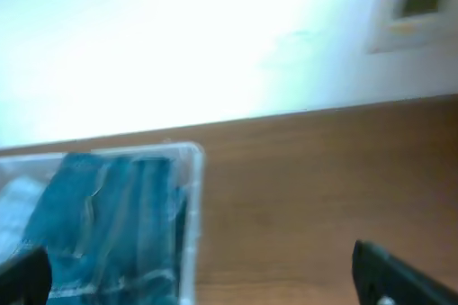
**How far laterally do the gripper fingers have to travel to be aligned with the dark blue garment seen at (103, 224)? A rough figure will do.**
left 12 centimetres

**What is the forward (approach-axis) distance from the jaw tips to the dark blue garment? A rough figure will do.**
24 centimetres

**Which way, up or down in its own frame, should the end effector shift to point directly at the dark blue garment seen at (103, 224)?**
down

